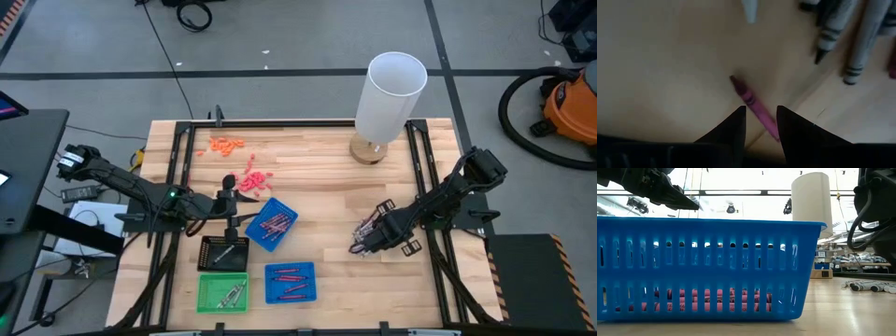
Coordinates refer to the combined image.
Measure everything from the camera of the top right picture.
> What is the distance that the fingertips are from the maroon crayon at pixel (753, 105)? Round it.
Roughly 1cm.
